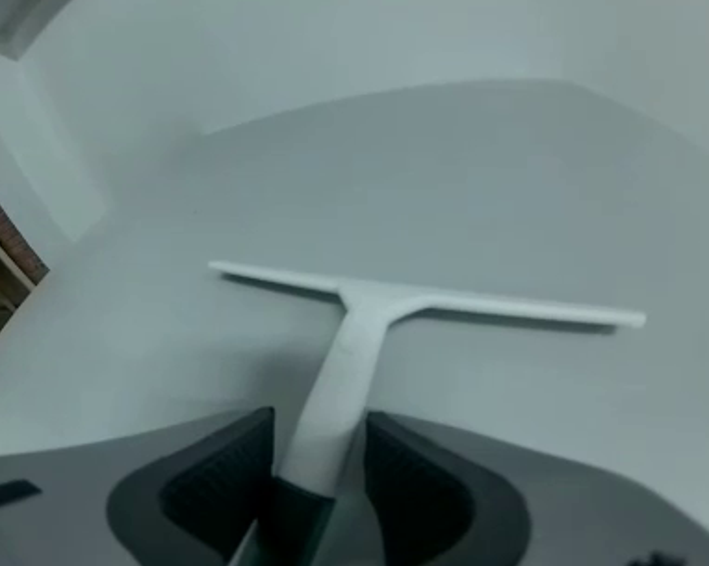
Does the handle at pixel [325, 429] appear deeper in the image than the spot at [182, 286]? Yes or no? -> no
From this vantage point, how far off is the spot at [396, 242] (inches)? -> 7.9 in
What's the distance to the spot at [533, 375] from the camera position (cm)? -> 12.0 cm
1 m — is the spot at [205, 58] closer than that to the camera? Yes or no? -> yes
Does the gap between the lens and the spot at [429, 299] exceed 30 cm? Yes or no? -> no
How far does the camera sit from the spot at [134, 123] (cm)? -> 62.3 cm
